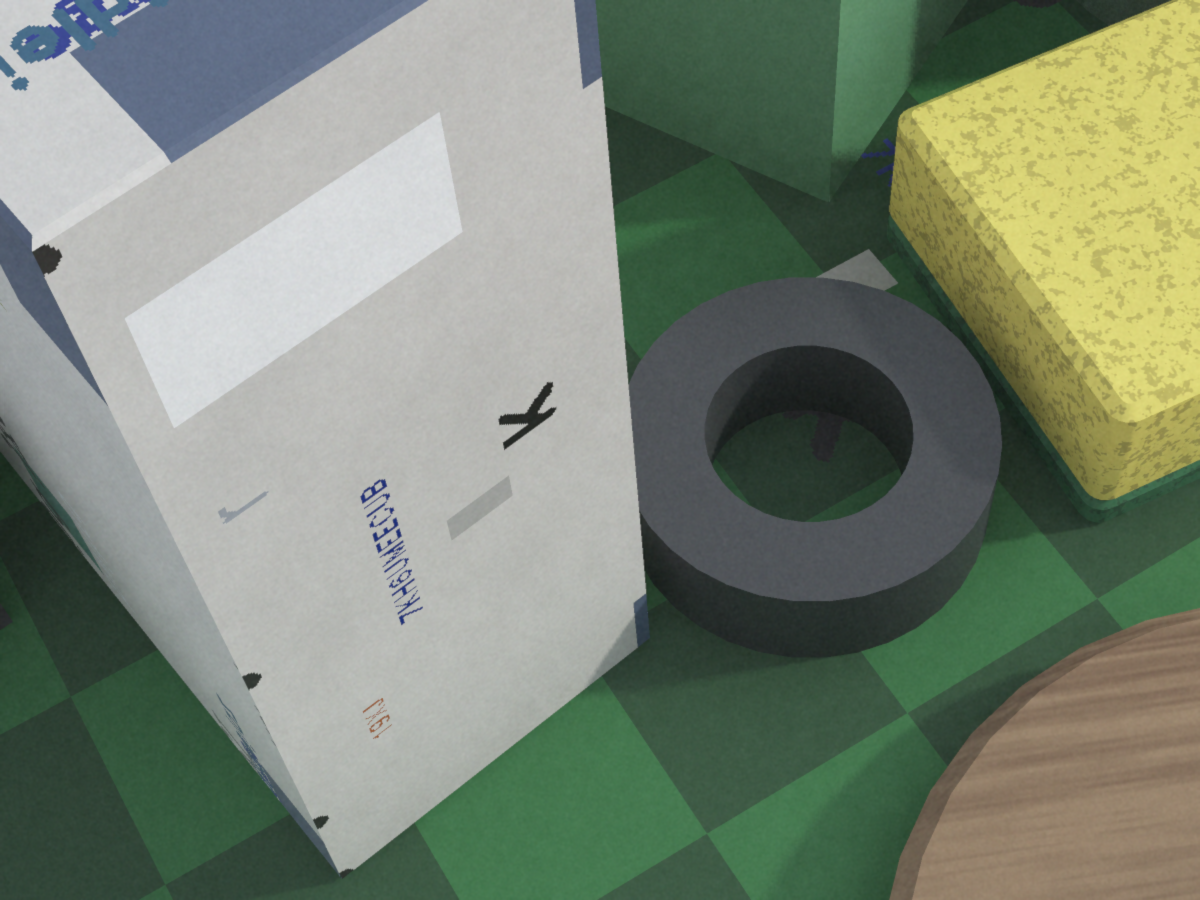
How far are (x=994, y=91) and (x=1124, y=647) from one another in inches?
3.67

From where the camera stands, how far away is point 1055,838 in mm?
278

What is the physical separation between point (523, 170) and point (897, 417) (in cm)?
12.8

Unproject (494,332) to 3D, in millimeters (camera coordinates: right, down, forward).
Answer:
(-12, -13, 222)

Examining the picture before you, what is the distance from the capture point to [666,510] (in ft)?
1.00

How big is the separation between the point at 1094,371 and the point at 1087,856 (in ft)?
0.23

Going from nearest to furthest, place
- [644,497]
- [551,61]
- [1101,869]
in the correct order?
[551,61] → [1101,869] → [644,497]

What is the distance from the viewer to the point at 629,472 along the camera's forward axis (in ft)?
0.88

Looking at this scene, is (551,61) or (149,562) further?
(149,562)

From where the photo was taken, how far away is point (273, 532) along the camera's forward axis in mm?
219

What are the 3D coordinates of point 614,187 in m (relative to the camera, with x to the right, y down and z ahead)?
(0.003, -0.047, 0.361)

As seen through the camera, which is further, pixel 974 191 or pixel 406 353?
pixel 974 191

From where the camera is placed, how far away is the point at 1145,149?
317 mm

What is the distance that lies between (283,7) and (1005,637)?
17.4 cm

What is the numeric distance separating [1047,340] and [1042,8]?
100 millimetres

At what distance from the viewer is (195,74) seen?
174 millimetres

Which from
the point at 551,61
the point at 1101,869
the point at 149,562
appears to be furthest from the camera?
the point at 1101,869

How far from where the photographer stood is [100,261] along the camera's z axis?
6.78 inches

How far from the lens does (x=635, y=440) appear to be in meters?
0.31

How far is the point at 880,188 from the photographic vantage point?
1.172 ft

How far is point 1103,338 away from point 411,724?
11.6cm

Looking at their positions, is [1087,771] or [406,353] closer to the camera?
[406,353]

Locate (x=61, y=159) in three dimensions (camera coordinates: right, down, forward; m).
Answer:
(-0.045, -0.024, 0.170)
